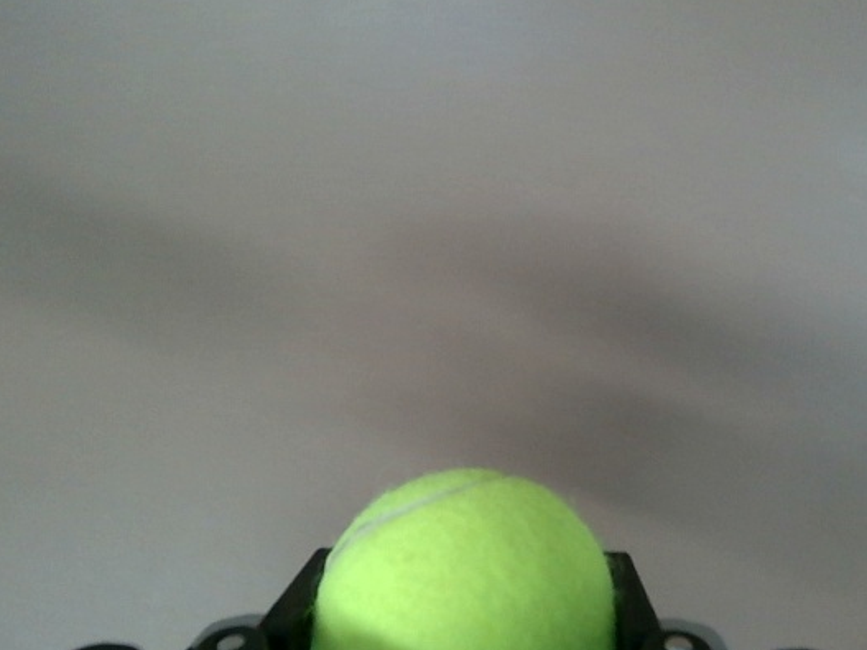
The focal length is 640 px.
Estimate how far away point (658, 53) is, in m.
0.295
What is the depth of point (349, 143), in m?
0.307
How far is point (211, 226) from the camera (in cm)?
31.9
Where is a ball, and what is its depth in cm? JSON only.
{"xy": [466, 601], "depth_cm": 11.3}
